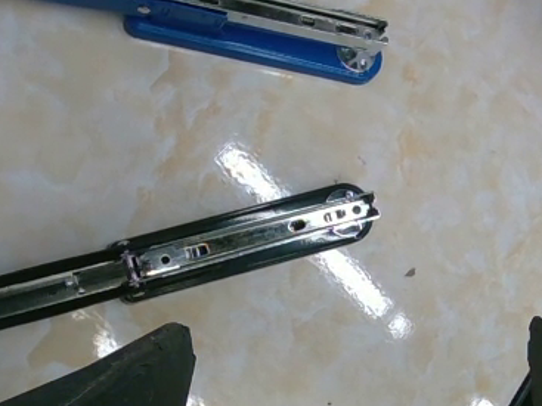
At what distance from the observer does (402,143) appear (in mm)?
375

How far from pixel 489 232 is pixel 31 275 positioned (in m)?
0.284

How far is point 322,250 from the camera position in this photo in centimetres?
33.5

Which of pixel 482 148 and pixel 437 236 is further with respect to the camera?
pixel 482 148

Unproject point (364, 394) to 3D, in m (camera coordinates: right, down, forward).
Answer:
(0.056, 0.115, 0.335)

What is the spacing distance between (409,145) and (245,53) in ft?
0.393

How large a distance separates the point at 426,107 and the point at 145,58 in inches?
7.12

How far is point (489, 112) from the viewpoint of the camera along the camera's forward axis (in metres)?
0.407

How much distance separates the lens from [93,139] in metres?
0.310

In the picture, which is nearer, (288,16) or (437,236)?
(288,16)

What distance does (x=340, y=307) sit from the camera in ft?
1.113

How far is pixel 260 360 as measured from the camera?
1.040 ft

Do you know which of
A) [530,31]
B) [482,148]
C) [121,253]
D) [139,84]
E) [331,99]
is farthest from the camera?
[530,31]

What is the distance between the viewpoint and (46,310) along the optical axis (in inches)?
10.52

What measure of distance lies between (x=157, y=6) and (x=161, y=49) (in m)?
0.027

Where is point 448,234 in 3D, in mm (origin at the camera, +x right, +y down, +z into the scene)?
(119, 20, 376)

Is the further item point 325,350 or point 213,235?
point 325,350

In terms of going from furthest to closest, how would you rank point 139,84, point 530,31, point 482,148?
point 530,31, point 482,148, point 139,84

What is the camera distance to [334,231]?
0.329m

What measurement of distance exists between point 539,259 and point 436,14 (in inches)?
7.50

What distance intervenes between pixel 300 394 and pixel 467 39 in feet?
0.899

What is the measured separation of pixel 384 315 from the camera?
1.145 ft

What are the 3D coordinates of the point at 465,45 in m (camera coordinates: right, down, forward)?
(0.139, -0.113, 0.409)
